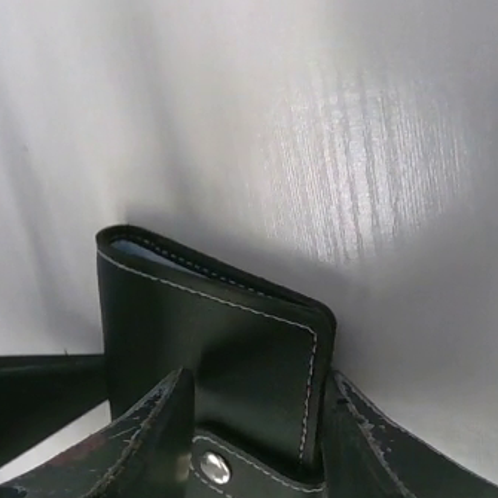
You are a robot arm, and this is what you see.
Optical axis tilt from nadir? Approximately 43 degrees.
